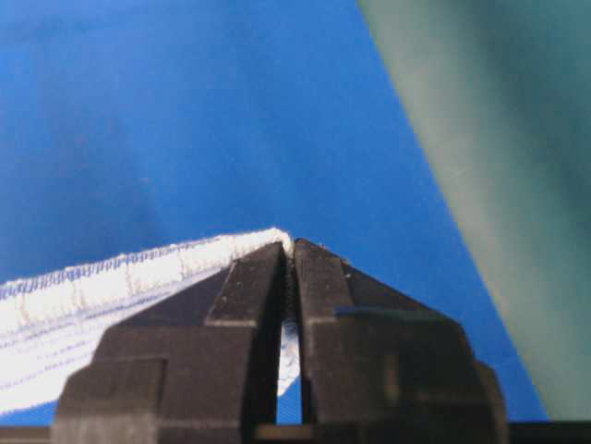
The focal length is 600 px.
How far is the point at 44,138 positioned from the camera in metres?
0.332

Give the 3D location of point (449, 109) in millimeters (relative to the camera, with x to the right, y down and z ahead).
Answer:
(100, -76, 380)

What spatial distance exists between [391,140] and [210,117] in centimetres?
11.0

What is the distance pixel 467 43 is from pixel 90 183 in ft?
0.860

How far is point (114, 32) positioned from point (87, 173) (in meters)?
0.098

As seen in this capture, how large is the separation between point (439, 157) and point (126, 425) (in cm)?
32.5

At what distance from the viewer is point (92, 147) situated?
0.334 m

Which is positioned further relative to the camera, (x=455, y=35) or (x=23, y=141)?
(x=455, y=35)

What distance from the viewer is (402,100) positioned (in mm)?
379

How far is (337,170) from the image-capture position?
35.0 centimetres

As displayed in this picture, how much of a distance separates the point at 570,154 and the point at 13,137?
13.13 inches

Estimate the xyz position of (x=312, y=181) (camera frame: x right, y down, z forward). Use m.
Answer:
(0.012, -0.028, 0.345)

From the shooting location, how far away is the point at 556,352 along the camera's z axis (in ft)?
1.062

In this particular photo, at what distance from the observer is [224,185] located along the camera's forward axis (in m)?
0.336

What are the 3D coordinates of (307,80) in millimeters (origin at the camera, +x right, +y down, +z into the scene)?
(9, -93, 374)

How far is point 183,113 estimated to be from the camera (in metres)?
0.351

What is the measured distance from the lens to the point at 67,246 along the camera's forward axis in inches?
12.13

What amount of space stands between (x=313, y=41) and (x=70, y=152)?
0.549ft

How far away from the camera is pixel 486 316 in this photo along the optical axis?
0.326 m
